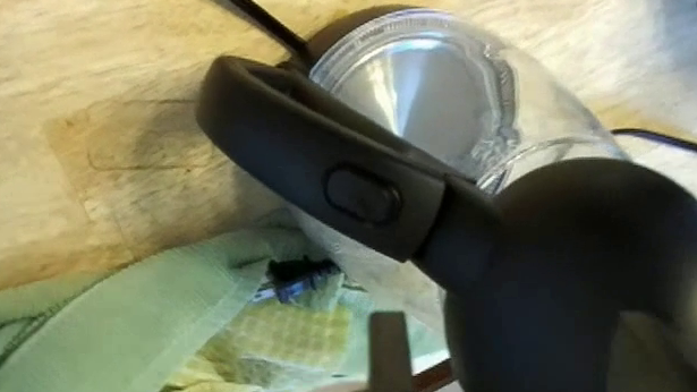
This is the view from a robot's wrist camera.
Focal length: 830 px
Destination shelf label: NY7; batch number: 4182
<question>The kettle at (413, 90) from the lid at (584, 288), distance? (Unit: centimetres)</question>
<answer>Straight line: 20.8 centimetres.</answer>
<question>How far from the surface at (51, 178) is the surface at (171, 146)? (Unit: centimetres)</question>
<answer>About 6.9 centimetres apart.</answer>
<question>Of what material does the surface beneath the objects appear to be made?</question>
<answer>Light-coloured wood</answer>
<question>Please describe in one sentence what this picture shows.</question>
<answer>The picture shows a close view of a transparent kettle with a black handle and a black top, standing on a wooden surface beside a pale green cloth and a yellow textured item.</answer>
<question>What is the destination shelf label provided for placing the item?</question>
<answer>The destination shelf label is NY7.</answer>
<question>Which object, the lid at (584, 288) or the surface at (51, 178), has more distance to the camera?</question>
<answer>My answer is the surface at (51, 178).</answer>
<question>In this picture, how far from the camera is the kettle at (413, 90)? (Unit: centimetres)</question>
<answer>Close to 46.9 centimetres.</answer>
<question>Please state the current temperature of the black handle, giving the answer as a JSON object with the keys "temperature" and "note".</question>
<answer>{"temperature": null, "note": "The temperature of the handle cannot be determined from a photograph."}</answer>
